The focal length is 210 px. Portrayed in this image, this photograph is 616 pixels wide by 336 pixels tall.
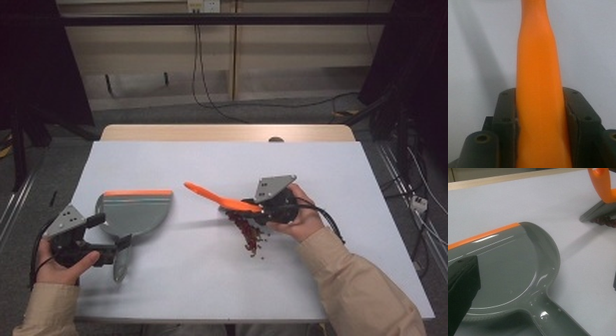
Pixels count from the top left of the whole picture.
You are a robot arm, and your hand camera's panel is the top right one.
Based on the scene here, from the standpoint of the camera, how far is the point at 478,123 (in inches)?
5.66

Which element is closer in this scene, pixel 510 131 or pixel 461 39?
pixel 510 131

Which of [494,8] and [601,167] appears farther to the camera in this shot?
[494,8]

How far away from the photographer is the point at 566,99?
0.305ft

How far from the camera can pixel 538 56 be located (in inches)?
3.68

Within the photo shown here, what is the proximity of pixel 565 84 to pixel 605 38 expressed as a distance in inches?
3.48

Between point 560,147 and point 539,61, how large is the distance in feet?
0.123

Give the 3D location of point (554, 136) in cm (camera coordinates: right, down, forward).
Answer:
(0.8, 2.0, 7.9)

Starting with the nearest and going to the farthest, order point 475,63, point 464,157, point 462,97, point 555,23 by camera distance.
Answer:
1. point 464,157
2. point 462,97
3. point 475,63
4. point 555,23

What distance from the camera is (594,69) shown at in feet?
0.670

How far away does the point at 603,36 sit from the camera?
0.776 feet

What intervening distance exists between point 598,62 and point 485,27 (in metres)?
0.116

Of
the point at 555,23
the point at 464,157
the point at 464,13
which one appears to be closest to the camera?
the point at 464,157

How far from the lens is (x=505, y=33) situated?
0.663 feet

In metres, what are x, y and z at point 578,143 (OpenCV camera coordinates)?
(0.017, 0.022, 0.076)

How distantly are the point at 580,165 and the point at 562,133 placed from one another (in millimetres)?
13

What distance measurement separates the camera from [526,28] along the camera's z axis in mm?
101

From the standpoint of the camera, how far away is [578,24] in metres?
0.238

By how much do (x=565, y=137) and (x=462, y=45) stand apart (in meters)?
0.135

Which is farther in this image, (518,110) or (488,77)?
(488,77)

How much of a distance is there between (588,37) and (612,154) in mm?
186

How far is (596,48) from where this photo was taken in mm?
223

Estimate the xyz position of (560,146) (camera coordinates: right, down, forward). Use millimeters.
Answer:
(10, 23, 77)
